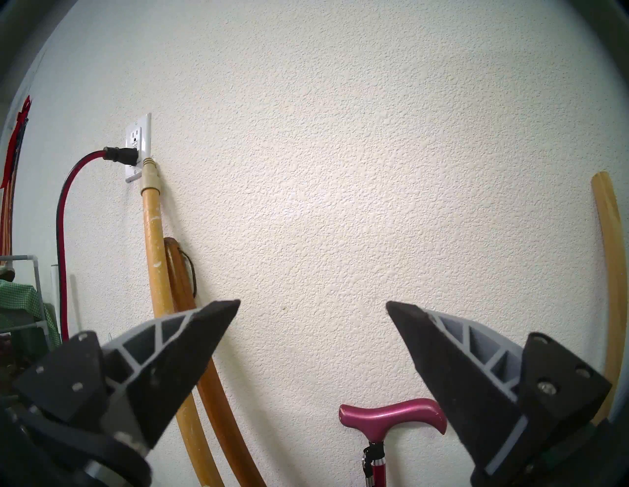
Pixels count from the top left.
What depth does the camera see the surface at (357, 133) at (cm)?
27.0 cm
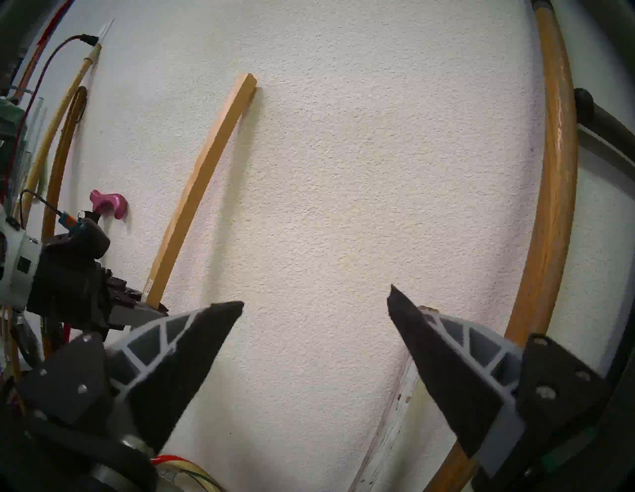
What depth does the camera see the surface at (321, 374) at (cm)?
30.1 cm
